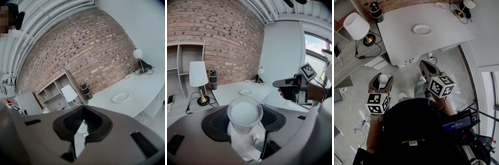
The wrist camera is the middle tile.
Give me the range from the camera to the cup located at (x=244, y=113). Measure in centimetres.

7.9

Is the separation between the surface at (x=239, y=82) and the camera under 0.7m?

No.

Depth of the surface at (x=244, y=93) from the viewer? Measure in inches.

24.9

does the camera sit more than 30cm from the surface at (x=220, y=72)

Yes.

